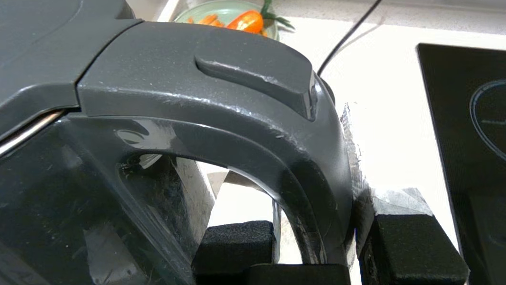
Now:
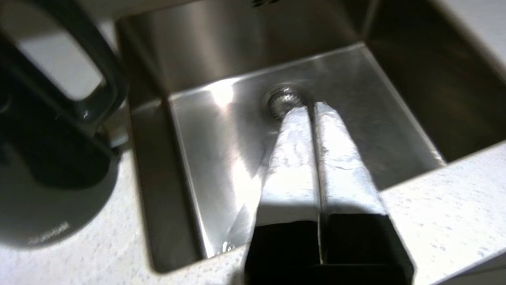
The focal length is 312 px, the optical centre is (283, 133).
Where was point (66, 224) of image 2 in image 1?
out of view
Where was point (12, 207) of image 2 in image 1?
out of view
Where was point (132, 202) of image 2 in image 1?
out of view
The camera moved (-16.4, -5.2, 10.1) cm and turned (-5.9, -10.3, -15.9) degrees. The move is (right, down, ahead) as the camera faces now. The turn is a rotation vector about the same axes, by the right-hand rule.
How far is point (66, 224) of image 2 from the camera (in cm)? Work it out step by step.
Match in image 1: out of view, so can't triangulate
Depth by eye ≈ 28.6 cm
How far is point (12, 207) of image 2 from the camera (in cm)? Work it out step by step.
Match in image 1: out of view, so can't triangulate
Depth by eye ≈ 23.8 cm
